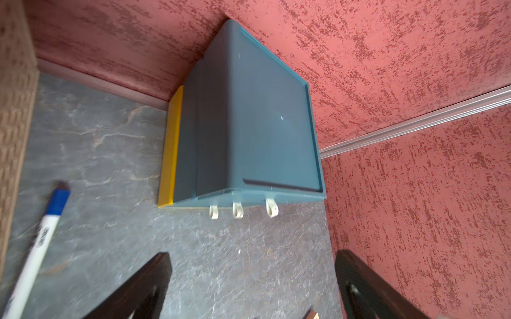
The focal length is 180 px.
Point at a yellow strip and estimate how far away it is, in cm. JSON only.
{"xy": [167, 180], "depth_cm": 29.0}
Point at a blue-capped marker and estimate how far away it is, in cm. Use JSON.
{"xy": [57, 203], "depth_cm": 23.1}
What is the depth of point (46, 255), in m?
0.224
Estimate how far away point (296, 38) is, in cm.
28.1
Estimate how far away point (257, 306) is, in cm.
41.0
